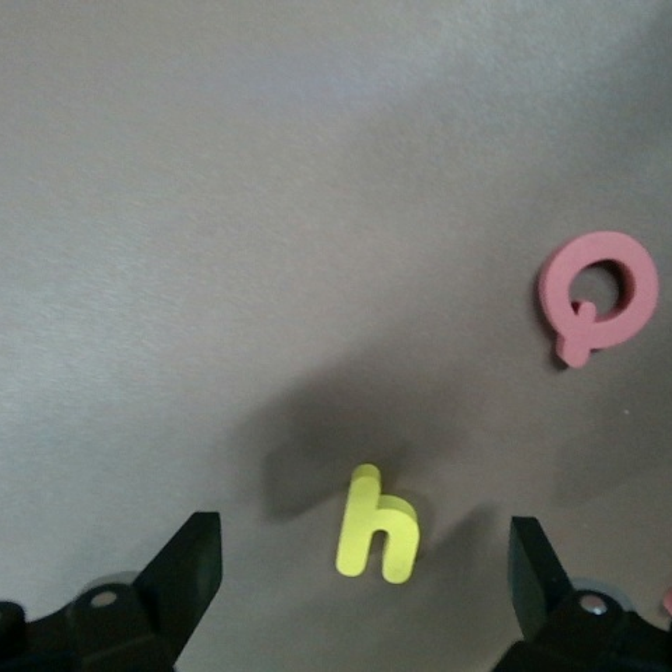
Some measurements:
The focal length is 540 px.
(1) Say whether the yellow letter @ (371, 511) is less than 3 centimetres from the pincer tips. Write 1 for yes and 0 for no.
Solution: 1
